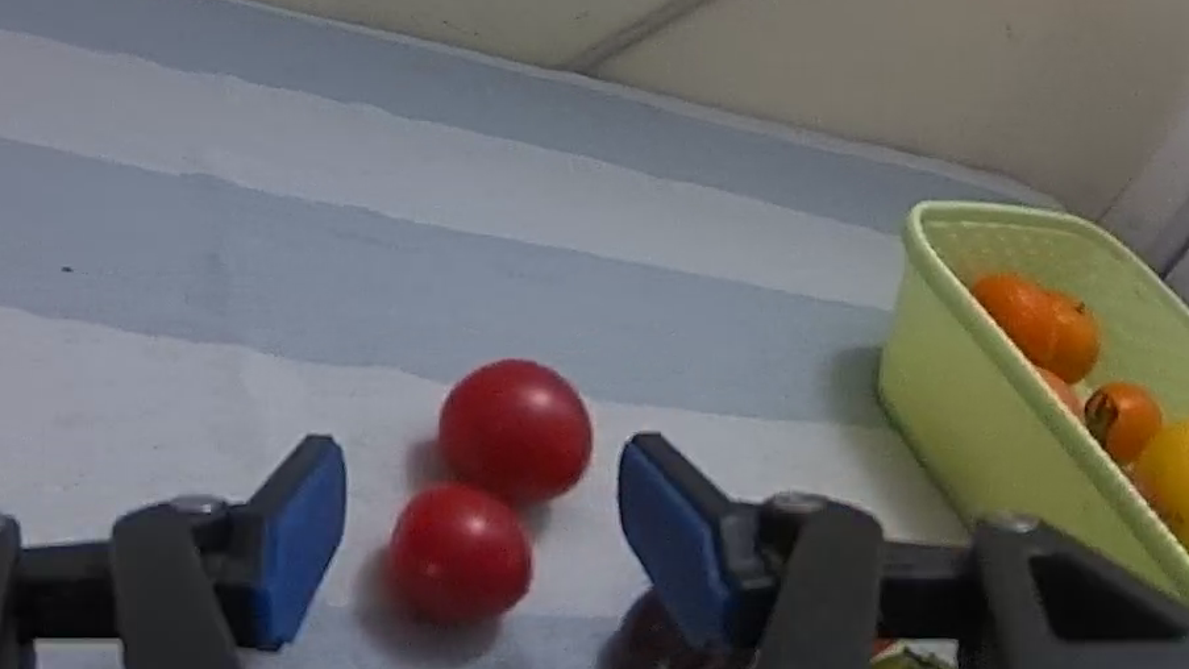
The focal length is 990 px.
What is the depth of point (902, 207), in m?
0.426
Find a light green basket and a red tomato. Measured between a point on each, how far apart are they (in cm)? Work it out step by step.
Light green basket: at (982, 420), depth ~ 24.3 cm
Red tomato: at (514, 427), depth ~ 19.0 cm
Offset across the image ~ 13.0 cm
Depth offset = 24.3 - 19.0 = 5.3 cm
Straight-line distance = sqrt(offset across the image**2 + depth offset**2) = sqrt(13.0**2 + 5.3**2) = 14.0 cm
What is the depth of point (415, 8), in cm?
37.8
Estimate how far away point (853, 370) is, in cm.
29.4
